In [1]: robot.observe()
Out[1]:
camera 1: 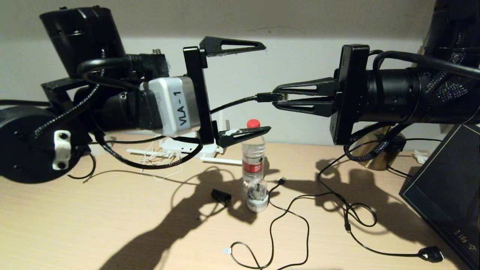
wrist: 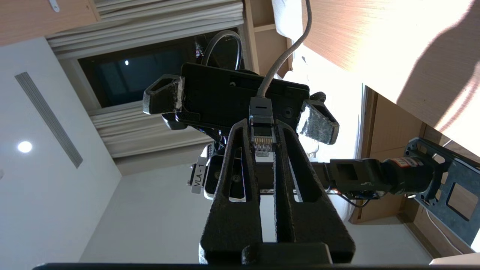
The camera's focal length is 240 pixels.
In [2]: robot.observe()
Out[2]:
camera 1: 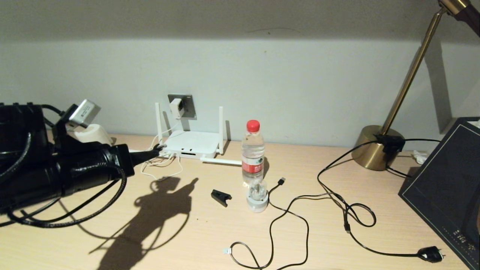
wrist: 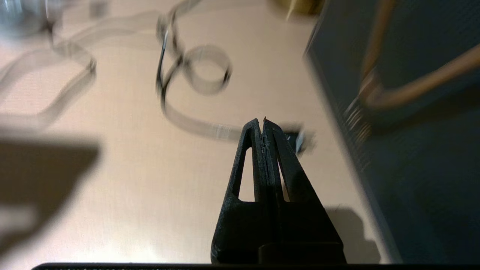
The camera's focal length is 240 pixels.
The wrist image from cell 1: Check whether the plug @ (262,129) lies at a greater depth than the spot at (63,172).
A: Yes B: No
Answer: B
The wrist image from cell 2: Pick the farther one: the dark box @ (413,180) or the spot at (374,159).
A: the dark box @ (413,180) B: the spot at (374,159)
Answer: B
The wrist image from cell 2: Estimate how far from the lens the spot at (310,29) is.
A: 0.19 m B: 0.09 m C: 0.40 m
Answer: C
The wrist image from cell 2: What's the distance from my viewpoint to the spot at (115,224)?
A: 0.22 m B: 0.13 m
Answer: A
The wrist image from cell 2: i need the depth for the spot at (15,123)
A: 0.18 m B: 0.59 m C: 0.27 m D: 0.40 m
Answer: C
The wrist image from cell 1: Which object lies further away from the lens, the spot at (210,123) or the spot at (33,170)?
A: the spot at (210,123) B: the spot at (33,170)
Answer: B
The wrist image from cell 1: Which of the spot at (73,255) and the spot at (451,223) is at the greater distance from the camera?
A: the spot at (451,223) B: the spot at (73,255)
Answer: B
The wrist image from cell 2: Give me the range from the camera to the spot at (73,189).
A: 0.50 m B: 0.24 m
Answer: B
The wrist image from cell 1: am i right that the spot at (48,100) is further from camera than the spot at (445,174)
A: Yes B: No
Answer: A
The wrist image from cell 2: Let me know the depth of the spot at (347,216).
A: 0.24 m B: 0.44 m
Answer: A
